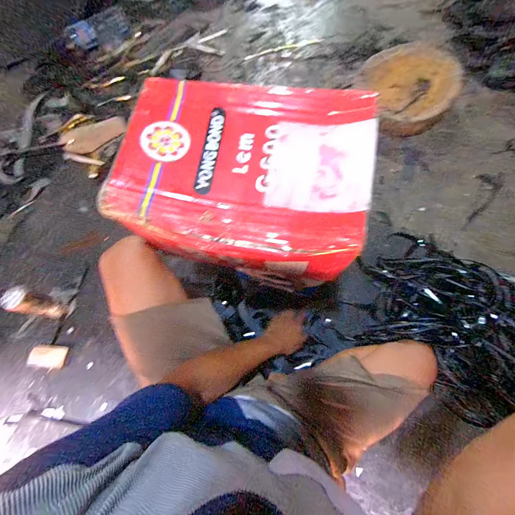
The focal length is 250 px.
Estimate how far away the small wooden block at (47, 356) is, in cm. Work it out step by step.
Opposite edges: (28, 355), (66, 359)
Real size ~ 10.3 cm
Apparent size = sqrt((66 - 28)**2 + (359 - 355)**2) = 38 px
Distance from the camera = focal length * real size / apparent size = 250 * 10.3 / 38 = 67.8 cm
